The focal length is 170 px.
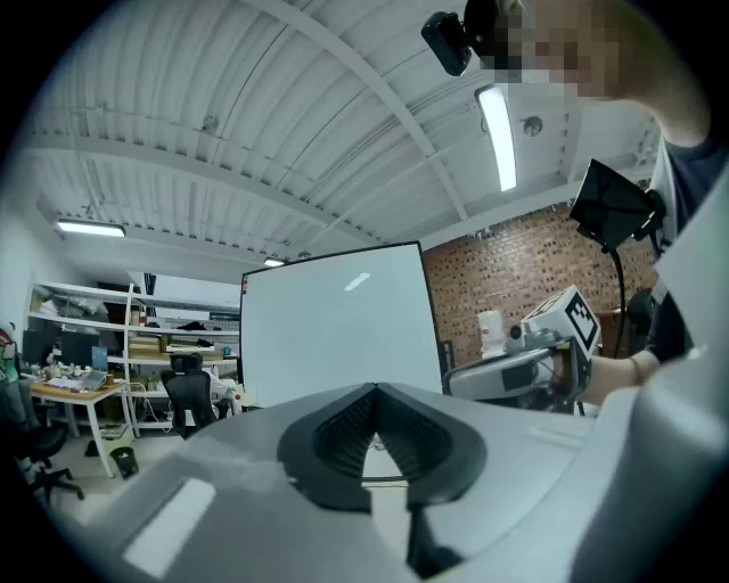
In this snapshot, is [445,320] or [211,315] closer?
[445,320]

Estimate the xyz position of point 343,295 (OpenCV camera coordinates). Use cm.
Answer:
(-13.4, 0.7, 88.4)

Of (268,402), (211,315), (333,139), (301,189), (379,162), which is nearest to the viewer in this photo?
(268,402)

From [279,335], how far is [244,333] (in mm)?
277

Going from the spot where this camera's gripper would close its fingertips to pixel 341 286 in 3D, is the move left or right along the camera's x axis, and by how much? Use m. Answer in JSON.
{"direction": "left", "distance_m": 0.156}

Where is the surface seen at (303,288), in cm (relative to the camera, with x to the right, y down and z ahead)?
(-36.7, -3.1, 92.3)

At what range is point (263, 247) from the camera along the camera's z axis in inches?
102.79

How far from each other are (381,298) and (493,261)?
1898 mm

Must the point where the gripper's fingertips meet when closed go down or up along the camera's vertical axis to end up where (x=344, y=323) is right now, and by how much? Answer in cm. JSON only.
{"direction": "down", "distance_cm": 9.7}

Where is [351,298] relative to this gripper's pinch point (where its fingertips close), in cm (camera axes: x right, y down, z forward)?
(-10.0, -2.9, 76.4)

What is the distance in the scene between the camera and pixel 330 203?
196.2 cm

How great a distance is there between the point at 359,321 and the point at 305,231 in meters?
2.09

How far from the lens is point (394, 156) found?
1.42 meters

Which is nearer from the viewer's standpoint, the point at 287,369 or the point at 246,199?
the point at 287,369

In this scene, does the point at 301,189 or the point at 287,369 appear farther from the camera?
the point at 301,189

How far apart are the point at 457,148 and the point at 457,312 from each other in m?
1.93

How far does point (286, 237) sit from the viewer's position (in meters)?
2.45

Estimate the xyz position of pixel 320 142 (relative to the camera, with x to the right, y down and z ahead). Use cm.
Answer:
(-42.9, -133.8, 119.3)

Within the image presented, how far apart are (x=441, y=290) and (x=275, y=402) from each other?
227.8cm

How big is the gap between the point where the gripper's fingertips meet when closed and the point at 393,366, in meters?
0.73

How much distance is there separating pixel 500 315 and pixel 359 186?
215.8 cm

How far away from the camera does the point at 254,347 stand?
88.5cm

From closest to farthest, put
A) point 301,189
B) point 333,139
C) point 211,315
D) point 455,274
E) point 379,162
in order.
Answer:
point 333,139, point 379,162, point 301,189, point 455,274, point 211,315

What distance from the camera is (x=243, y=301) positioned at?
96.3 cm

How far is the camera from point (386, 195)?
1.93 m

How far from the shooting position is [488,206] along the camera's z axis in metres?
2.03

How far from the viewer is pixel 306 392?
2.587 ft
